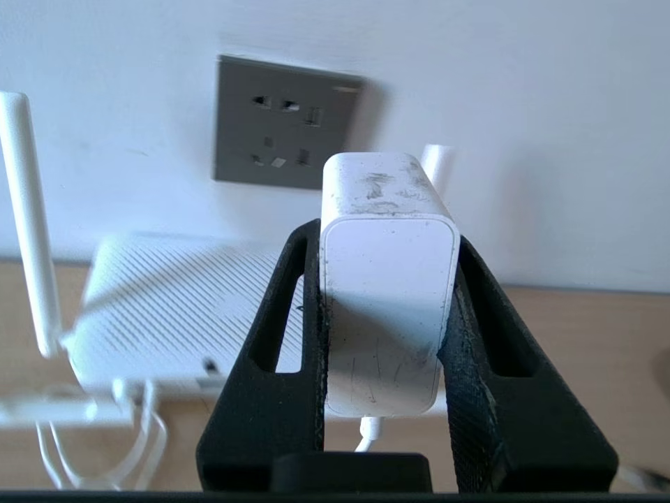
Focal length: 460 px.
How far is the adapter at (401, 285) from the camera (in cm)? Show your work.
Physical size ≈ 2.9 cm
Edge pixels: (320, 285), (453, 285)
Size in pixels = 453 − 320 = 133 px
Depth = focal length × physical size ÷ size in pixels = 460 × 2.9 ÷ 133 = 10.0 cm
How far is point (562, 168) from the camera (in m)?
0.36
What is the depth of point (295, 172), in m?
0.33
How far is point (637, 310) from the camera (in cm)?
47.8
